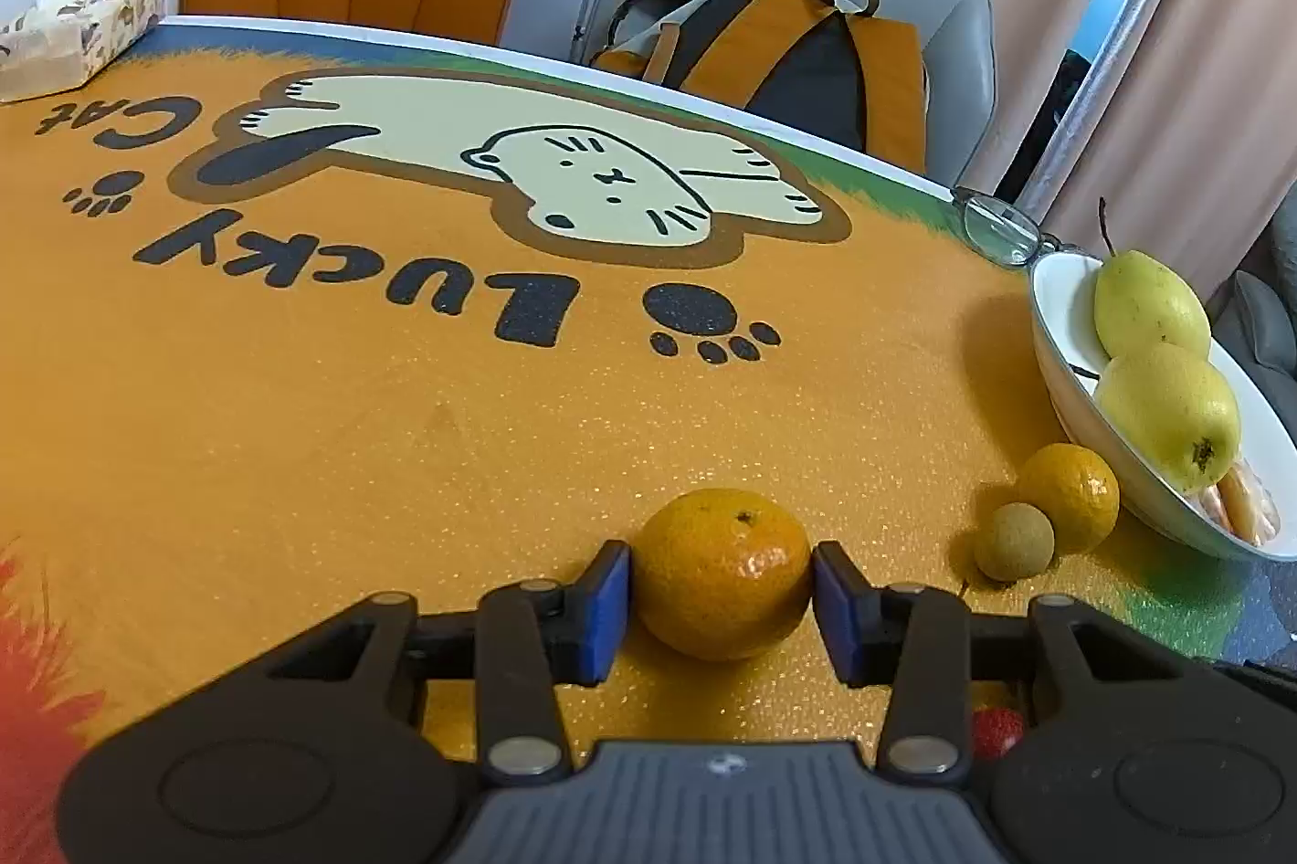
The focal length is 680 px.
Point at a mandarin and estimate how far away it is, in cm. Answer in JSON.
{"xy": [722, 571], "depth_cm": 13.6}
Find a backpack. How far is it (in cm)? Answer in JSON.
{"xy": [775, 51], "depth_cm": 62.3}
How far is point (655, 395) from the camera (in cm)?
22.2
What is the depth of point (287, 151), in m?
0.257
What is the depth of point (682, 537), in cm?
14.0
